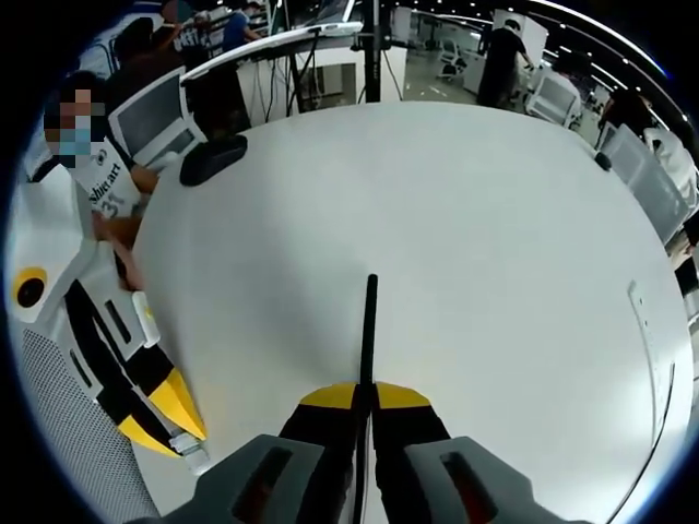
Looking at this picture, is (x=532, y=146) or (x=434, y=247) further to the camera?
(x=532, y=146)

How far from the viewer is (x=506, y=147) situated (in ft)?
0.846

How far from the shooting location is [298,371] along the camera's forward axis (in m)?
0.125

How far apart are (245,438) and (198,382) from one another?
0.051 metres

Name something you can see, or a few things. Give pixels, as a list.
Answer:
- cable (370,329)

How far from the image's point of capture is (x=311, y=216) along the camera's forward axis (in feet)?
0.602

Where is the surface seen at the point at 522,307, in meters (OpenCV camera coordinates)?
(0.124, 0.027, 0.141)

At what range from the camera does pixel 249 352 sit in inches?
5.12

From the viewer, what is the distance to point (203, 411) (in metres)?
0.107

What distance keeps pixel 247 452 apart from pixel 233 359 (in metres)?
0.096

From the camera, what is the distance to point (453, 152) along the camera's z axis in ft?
0.777

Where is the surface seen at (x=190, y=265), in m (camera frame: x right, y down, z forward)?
(-0.146, -0.005, 0.163)

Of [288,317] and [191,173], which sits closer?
[288,317]

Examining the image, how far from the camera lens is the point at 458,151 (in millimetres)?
239

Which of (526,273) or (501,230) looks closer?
(526,273)

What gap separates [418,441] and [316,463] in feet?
0.102

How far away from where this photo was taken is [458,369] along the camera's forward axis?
0.123m

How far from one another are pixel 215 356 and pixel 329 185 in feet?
0.563
